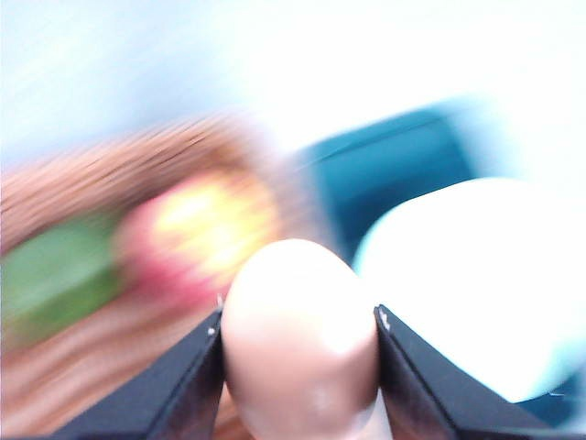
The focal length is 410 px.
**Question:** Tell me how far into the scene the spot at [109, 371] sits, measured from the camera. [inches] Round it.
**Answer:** 10

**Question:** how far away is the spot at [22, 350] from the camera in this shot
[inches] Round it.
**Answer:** 10

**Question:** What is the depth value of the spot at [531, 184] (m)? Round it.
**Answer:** 0.38

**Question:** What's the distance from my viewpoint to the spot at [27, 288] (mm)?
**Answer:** 218

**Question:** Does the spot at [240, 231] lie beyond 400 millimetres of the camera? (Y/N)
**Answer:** N.

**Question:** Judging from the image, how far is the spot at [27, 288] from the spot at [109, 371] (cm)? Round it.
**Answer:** 8

